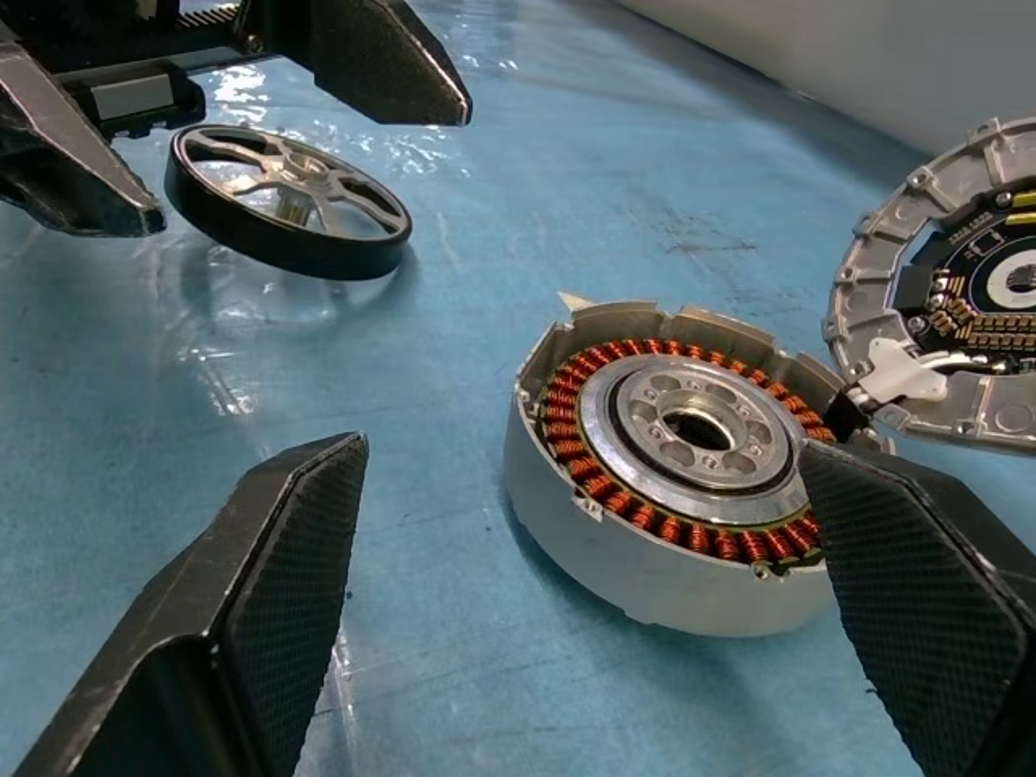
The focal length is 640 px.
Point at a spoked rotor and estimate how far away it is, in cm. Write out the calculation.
Pixel: (292, 196)
Edge pixels: (167, 162), (405, 245)
Apparent size = √((405 - 167)² + (245 - 162)²) = 252 px
Physical size ≈ 7.9 cm
Distance from the camera = focal length × physical size / apparent size = 640 × 7.9 / 252 = 20.1 cm
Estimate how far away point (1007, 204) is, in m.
0.157
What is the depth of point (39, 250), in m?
0.210
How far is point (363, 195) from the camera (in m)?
0.257
